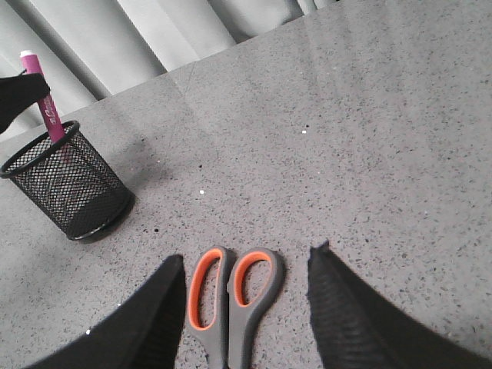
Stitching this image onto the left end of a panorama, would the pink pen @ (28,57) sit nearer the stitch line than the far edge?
no

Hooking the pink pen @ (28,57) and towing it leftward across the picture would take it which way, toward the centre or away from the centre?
away from the centre

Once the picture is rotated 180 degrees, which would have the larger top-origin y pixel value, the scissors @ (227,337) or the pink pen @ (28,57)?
the pink pen

